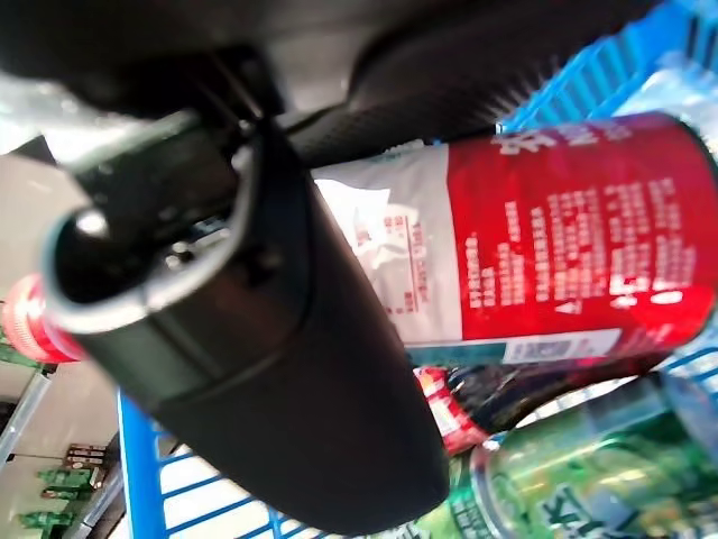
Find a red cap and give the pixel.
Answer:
(22, 320)

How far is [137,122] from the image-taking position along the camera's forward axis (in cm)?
5.3

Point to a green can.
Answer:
(561, 483)

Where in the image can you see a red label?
(460,410)

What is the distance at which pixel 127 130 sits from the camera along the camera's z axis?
2.10 inches
